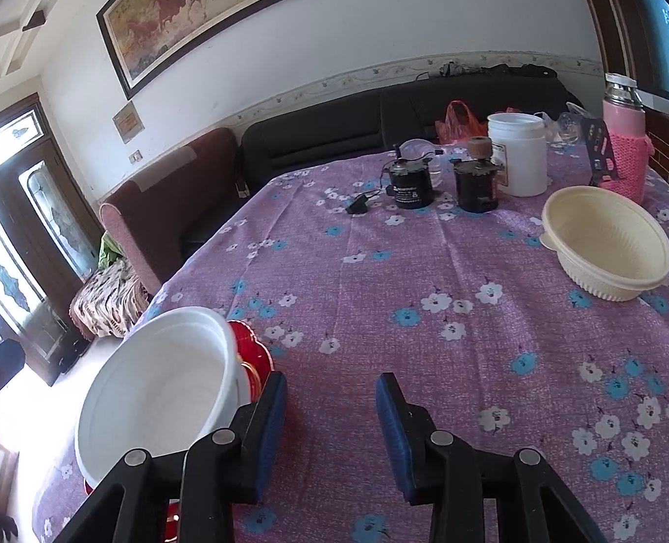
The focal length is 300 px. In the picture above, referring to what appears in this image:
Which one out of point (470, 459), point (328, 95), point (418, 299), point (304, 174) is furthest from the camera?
point (328, 95)

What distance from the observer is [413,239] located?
13.50 inches

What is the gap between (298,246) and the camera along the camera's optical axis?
413 mm

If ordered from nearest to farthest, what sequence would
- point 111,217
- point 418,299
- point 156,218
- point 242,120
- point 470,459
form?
1. point 470,459
2. point 418,299
3. point 111,217
4. point 156,218
5. point 242,120

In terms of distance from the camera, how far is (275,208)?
0.567m

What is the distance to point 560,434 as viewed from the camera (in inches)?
5.03

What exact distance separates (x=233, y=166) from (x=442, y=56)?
136.3 cm

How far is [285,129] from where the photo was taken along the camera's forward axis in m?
1.482

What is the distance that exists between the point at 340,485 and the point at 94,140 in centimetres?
322.6

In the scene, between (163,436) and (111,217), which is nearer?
(163,436)

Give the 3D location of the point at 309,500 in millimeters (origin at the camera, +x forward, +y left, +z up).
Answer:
(148, 15, -142)

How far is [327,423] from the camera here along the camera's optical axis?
7.56 inches

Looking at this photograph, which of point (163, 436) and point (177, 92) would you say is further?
point (177, 92)

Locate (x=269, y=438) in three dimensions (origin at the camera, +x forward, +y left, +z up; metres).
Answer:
(0.078, 0.020, -0.049)

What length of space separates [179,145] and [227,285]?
209.0 cm

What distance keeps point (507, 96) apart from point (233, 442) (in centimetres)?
153.1

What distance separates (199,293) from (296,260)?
14.4 cm

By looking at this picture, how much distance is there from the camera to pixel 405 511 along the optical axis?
0.127m

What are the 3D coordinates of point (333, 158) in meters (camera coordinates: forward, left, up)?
(1.435, 0.004, 0.566)

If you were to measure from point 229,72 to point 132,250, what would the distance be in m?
1.233

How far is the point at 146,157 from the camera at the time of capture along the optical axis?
203.0 cm

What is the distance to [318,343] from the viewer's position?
0.259m

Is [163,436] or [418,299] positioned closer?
[163,436]
